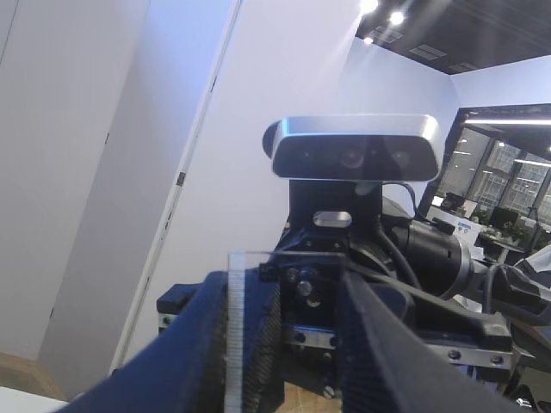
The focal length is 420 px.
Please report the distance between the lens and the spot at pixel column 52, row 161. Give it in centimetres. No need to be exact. 151 cm
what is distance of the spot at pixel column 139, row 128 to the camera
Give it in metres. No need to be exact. 1.46 m
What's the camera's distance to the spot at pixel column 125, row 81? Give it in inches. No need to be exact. 60 in
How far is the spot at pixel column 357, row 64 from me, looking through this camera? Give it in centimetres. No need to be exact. 406 cm
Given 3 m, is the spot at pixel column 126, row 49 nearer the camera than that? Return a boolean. True
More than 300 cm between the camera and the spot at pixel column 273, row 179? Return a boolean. False
